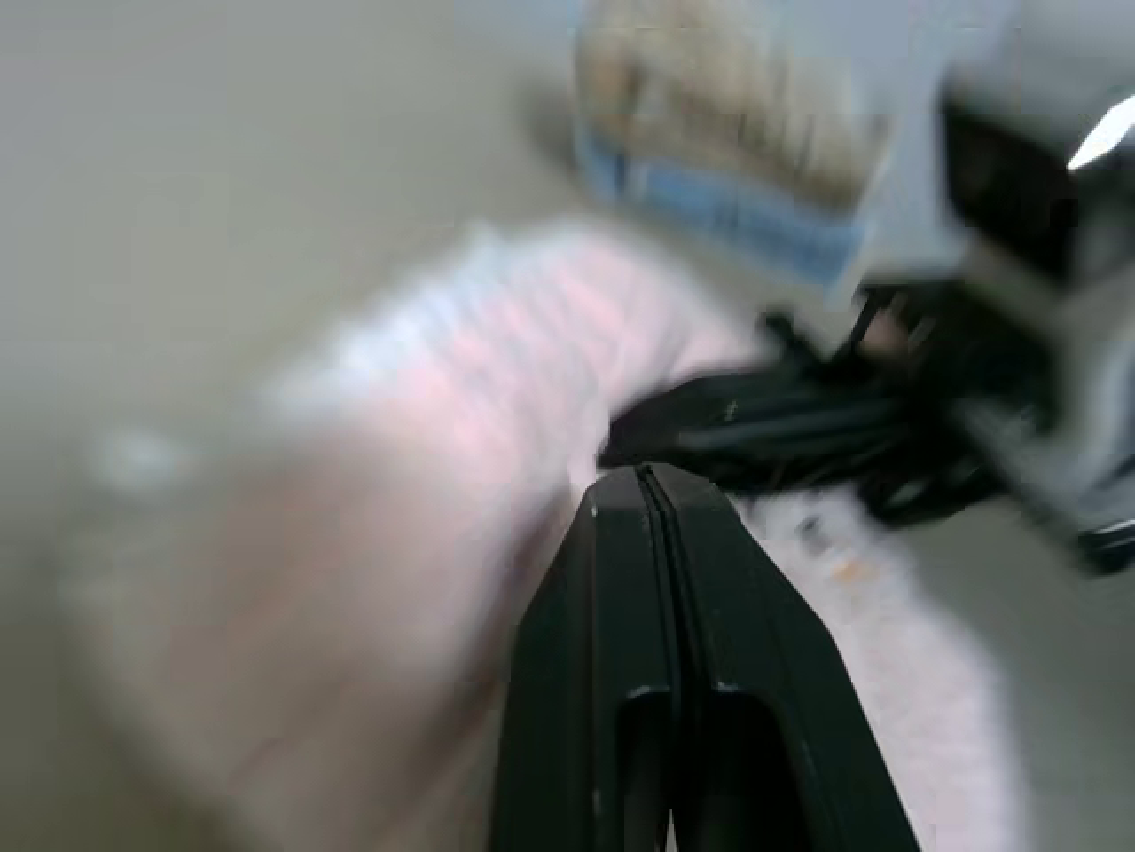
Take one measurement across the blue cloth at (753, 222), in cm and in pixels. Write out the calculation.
True size ≈ 15.5 cm
Opposite edges: (578, 160), (855, 259)
Size in pixels = √((855 - 578)² + (259 - 160)²) = 294 px
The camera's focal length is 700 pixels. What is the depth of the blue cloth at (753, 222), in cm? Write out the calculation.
Distance = focal length · true size / size in pixels = 700 · 15.5 / 294 = 36.9 cm
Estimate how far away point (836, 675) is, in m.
0.061
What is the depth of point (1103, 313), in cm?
12.4
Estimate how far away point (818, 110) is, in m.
0.329
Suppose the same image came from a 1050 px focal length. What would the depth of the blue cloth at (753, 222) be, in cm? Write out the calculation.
Distance = focal length · true size / size in pixels = 1050 · 15.5 / 294 = 55.4 cm
